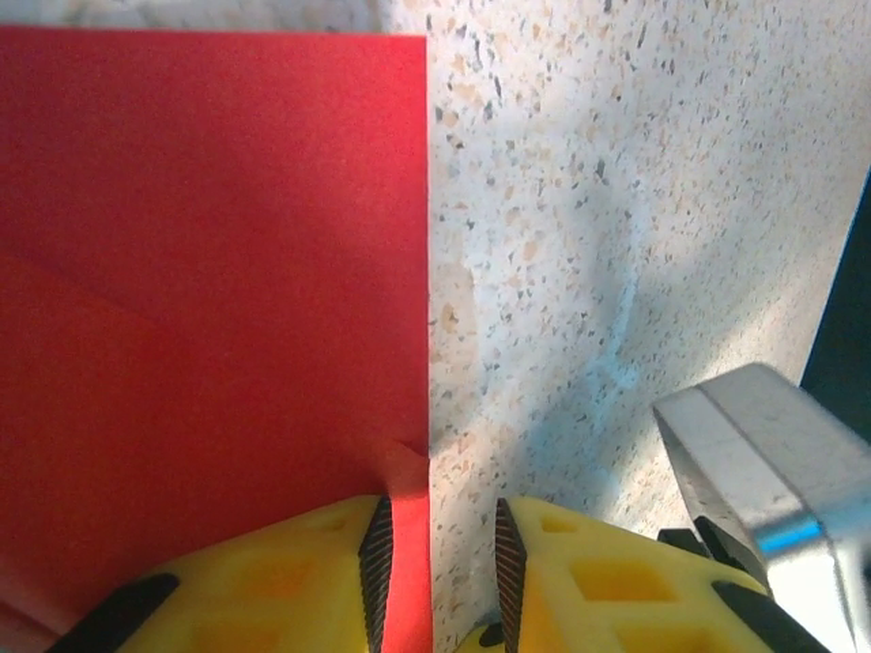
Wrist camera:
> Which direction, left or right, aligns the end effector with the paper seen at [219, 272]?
left
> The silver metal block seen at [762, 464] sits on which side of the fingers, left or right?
right
